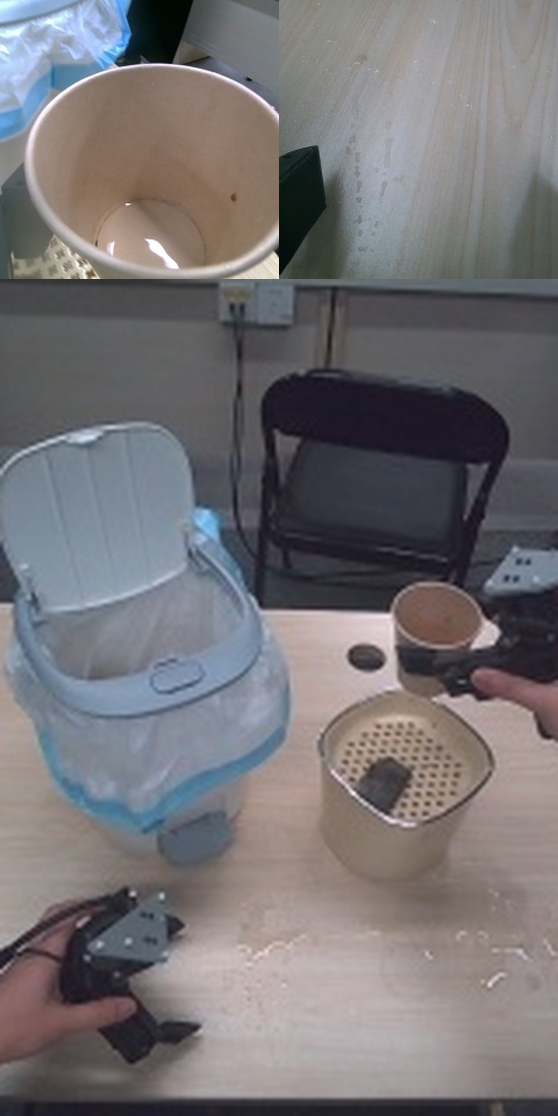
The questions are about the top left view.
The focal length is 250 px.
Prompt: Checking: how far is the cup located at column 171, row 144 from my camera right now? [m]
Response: It's roughly 0.121 metres from the lens.

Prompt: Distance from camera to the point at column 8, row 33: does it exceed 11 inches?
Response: no

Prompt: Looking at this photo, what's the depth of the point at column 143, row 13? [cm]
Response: That's 137.9 centimetres.

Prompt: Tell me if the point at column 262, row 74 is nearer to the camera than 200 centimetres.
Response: yes

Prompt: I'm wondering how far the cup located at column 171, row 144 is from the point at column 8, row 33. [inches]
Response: About 5.0 inches.

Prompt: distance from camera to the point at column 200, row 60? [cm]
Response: Approximately 207.0 centimetres.

